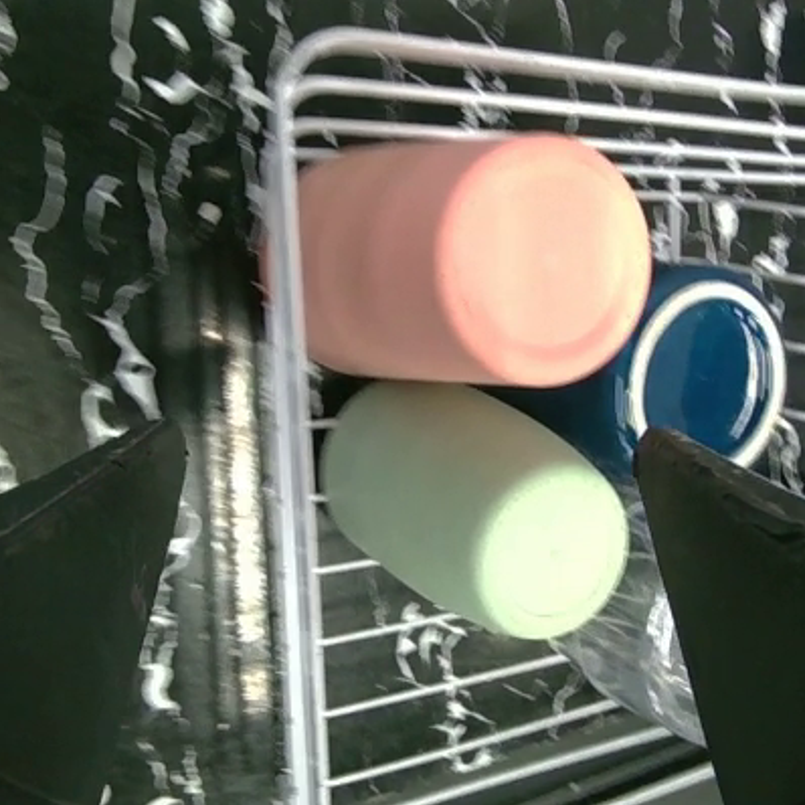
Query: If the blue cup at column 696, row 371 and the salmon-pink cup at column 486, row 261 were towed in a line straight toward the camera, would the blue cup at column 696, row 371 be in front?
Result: No
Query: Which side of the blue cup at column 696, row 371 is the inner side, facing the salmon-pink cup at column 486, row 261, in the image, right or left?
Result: Left
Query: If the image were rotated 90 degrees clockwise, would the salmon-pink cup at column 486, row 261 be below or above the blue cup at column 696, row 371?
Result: Above
